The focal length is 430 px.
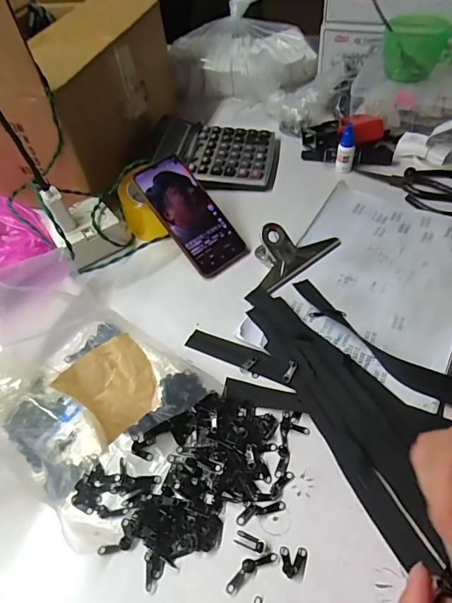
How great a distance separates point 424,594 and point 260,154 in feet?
1.993

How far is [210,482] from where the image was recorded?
1.253 feet

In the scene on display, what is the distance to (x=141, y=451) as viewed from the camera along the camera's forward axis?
0.408 m

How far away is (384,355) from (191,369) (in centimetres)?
19.5

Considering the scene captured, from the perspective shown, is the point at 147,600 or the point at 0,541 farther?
the point at 0,541

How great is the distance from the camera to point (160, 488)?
1.261 feet

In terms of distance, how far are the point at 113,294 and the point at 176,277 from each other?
82 mm

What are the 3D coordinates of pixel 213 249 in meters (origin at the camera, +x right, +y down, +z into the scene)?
(-0.016, -0.067, 0.554)

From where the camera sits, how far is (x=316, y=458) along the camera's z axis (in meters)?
0.388

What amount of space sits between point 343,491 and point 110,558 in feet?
0.664

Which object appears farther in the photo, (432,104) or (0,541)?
(432,104)

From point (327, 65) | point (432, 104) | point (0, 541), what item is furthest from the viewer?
point (327, 65)

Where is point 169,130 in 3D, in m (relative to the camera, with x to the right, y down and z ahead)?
(-0.098, -0.296, 0.741)

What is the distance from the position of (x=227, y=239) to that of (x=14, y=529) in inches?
15.19

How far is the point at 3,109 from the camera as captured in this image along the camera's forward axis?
0.538 metres

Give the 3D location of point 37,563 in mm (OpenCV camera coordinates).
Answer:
(-155, 216, 354)

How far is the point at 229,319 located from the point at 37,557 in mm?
290

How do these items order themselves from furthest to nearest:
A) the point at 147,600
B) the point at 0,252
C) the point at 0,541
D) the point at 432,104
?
the point at 432,104 → the point at 0,252 → the point at 0,541 → the point at 147,600

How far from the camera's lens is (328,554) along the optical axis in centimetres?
34.1

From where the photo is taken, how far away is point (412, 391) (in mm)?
409

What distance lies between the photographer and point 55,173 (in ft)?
1.929

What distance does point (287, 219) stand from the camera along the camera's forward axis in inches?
24.18

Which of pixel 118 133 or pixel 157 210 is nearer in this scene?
pixel 157 210
